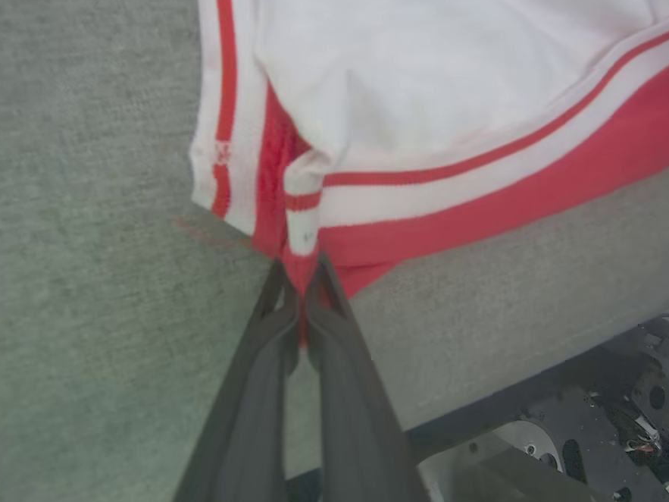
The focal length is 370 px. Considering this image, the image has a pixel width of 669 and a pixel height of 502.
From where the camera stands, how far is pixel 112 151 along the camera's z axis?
8.8 centimetres

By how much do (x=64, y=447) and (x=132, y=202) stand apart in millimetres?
66

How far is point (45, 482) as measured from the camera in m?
0.09

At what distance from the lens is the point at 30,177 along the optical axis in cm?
8.4

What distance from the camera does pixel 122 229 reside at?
91mm

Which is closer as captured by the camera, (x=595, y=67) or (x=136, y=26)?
(x=136, y=26)

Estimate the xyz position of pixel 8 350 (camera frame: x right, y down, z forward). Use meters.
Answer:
(-0.080, 0.025, 0.086)

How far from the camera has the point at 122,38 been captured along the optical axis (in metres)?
0.09

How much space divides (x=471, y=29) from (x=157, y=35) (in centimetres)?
9.3

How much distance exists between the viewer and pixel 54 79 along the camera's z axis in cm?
8.4

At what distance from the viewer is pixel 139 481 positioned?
0.332ft

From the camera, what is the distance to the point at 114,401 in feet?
0.32

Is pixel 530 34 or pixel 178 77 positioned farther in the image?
pixel 530 34

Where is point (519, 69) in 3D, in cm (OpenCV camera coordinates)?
(6.0, -5.9, 11.9)

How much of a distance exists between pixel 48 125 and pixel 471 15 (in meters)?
0.12

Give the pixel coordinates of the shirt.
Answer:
[444, 86]

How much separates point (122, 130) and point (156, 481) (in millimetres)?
95

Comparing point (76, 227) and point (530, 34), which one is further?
point (530, 34)
